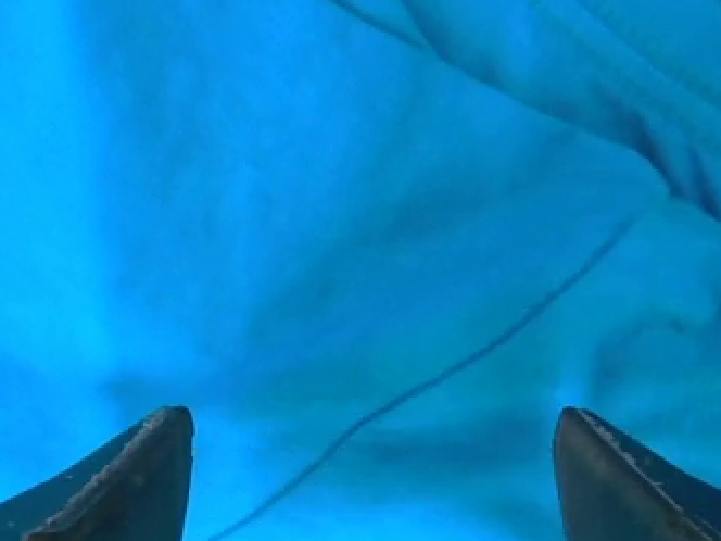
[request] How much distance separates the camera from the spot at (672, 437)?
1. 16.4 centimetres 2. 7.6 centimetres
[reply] 1
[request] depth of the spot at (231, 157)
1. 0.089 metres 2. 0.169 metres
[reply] 2
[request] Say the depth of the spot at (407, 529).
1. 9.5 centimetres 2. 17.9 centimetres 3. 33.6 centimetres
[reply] 2
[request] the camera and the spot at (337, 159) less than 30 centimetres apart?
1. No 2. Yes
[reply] 2
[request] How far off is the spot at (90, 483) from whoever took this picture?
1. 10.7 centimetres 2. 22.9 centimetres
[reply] 1
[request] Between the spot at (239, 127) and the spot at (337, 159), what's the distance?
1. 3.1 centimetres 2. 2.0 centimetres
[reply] 2
